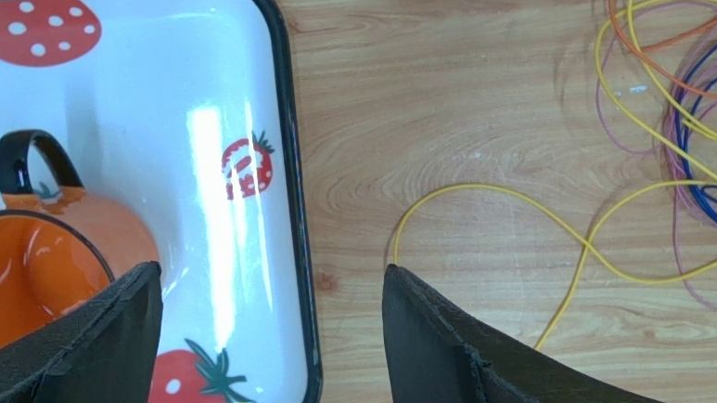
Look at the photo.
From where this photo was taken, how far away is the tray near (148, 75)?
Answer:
The distance from the camera to the tray near (148, 75) comes out to 0.327 metres.
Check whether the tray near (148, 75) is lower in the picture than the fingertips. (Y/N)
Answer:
N.
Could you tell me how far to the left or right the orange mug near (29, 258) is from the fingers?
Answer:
The side offset from the fingertips to the orange mug near (29, 258) works out to 0.137 metres left.
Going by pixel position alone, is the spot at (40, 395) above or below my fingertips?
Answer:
The spot at (40, 395) appears below the fingertips in the 2D image.
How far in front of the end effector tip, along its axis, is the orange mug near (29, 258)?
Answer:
The forward distance from the fingertips along the gripper's pointing direction to the orange mug near (29, 258) is 0.109 metres.
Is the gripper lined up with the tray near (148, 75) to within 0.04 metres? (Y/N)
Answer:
N.
